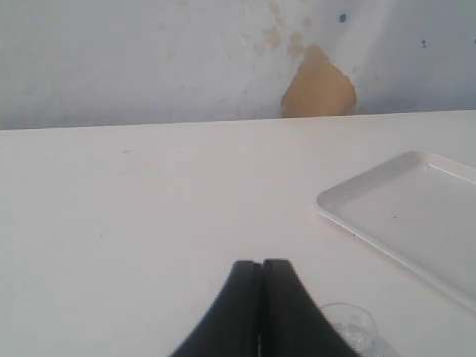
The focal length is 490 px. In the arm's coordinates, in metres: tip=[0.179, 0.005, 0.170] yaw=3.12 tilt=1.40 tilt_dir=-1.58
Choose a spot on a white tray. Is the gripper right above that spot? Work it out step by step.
White tray: at (469, 230)
Spot straight below the gripper: below the picture
Gap right in the picture ≈ 0.179 m
Gap up in the picture ≈ 0.270 m
Picture right, in the arm's axes = (cos(yaw), sin(yaw)) = (cos(3.12), sin(3.12)) = (-1.000, 0.022)
Picture up, in the arm's axes = (-sin(yaw), cos(yaw)) = (-0.022, -1.000)
Move = gap right · picture right + gap up · picture up = 0.179 · (-1.000, 0.022) + 0.270 · (-0.022, -1.000) = (-0.185, -0.266) m
Target = tip + move = (0.179, 0.005) + (-0.185, -0.266) = (-0.006, -0.261) m
Distance to move = √((-0.185)² + (-0.266)²) = 0.324 m
Lined up (within 0.02 m)? 0.324 ≥ 0.02, so no
